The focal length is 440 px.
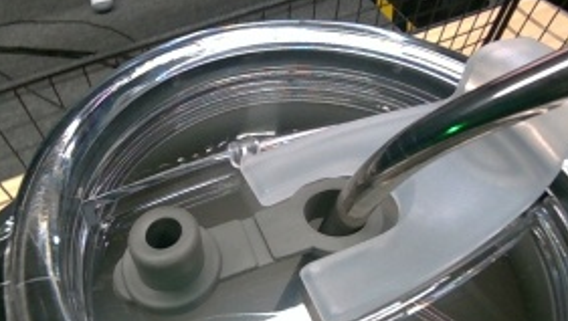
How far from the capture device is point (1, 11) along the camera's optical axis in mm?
1539

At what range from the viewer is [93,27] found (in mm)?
1503

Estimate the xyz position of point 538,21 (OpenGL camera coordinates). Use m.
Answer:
(0.274, 0.150, -0.485)

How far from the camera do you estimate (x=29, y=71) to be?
1.362 m

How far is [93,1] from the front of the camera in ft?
5.057

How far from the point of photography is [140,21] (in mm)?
1533

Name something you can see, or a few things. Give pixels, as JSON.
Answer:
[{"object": "clear lid", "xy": [140, 259]}]

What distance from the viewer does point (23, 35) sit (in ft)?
4.803

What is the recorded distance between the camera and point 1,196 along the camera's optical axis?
30.9 cm

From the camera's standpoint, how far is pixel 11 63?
137.9 cm
